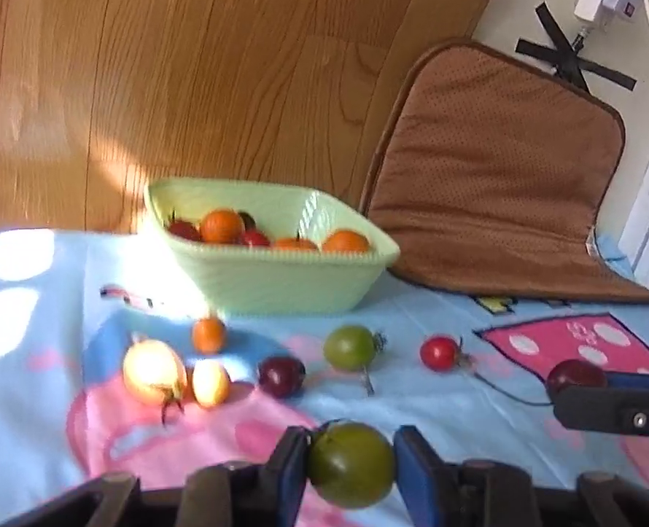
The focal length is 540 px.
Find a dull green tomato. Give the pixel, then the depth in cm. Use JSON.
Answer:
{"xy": [351, 465], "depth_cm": 14.2}

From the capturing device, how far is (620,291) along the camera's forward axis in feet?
1.853

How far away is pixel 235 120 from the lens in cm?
49.9

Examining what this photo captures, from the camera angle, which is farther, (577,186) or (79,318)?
(577,186)

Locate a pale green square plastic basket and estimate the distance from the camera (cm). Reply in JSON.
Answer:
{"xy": [273, 280], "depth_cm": 35.4}

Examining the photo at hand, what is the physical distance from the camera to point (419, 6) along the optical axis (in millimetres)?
482

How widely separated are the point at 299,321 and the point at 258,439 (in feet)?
0.413

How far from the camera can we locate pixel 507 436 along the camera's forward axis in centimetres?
29.7

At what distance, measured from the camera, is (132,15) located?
0.406m

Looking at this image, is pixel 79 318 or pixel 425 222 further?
pixel 425 222

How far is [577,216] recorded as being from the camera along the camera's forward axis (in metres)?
0.704

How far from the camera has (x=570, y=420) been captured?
0.629 ft

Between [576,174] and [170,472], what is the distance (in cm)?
63.7

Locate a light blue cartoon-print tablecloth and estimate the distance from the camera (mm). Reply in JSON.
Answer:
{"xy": [4, 367], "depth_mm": 256}

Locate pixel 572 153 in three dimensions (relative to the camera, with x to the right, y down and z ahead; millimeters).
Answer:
(317, -148, 644)

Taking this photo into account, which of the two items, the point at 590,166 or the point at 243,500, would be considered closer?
the point at 243,500

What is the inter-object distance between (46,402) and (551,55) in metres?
0.625

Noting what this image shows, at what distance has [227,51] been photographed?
45.4cm

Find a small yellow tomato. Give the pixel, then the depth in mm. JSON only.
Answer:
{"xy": [210, 384], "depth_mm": 267}

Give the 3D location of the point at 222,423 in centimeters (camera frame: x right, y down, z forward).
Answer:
(-5.2, 7.9, 26.1)

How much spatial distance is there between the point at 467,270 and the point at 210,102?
11.53 inches
